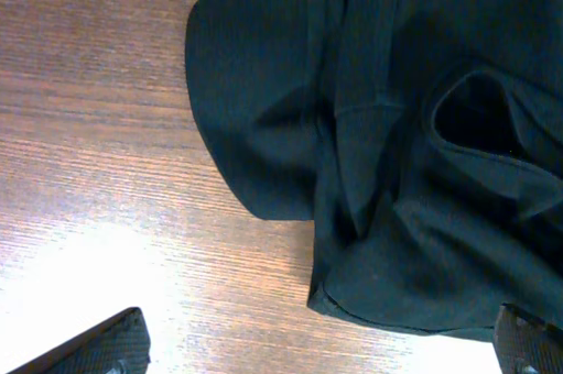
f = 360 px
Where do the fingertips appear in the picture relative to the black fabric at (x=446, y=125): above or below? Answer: Below
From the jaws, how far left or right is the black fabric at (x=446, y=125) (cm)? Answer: 5.0 centimeters right
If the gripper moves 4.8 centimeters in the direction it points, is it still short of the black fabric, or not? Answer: Yes
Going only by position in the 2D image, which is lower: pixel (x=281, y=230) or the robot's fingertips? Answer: The robot's fingertips
